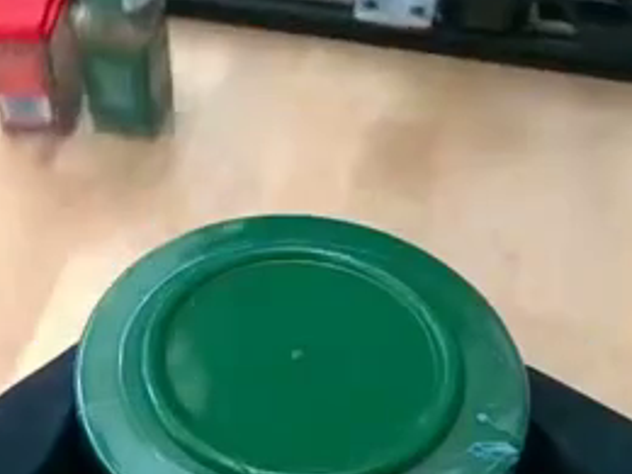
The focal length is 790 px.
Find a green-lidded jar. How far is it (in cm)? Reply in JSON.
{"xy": [305, 385], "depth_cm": 7.9}
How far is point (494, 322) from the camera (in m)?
0.08
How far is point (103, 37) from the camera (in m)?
0.42
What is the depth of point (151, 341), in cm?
8.3
